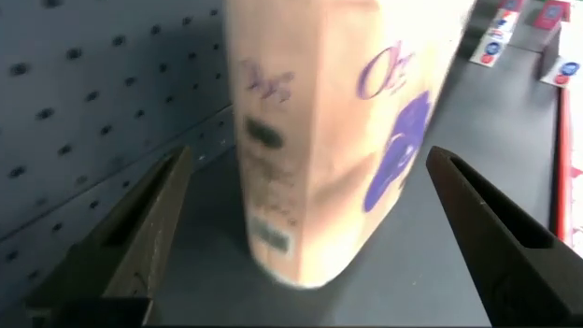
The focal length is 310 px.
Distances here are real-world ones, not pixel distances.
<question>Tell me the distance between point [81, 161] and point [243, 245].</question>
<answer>13.0 cm</answer>
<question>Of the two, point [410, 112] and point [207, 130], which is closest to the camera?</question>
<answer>point [410, 112]</answer>
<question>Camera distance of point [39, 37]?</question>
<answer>15.5 cm</answer>
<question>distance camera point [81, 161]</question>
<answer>19.7 cm</answer>
